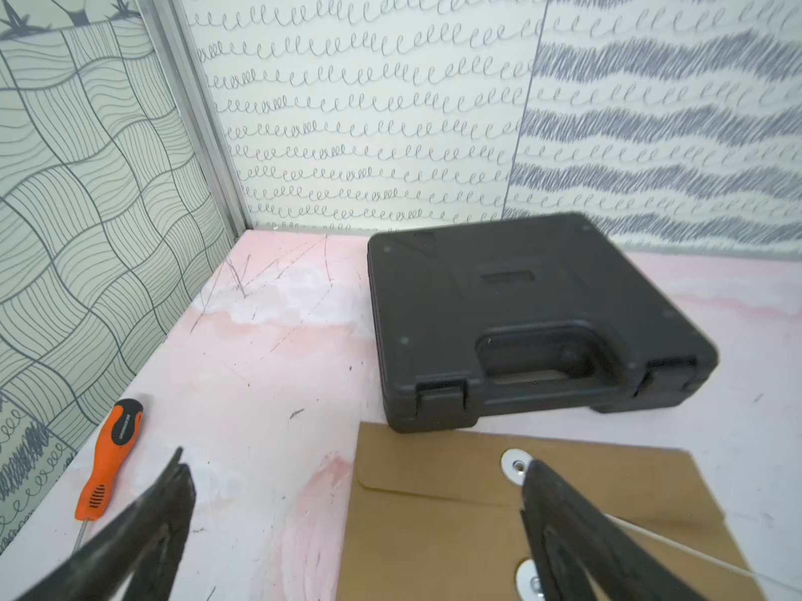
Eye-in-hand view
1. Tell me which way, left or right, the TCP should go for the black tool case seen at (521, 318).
Right
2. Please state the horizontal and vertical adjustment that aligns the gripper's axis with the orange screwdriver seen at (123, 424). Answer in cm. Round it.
Left: 20 centimetres, then down: 13 centimetres
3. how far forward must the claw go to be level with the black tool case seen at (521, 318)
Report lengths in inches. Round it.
6 inches
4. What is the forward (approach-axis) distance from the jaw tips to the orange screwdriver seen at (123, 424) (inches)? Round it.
6 inches
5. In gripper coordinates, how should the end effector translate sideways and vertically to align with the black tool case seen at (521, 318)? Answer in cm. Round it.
Right: 13 centimetres, then down: 5 centimetres
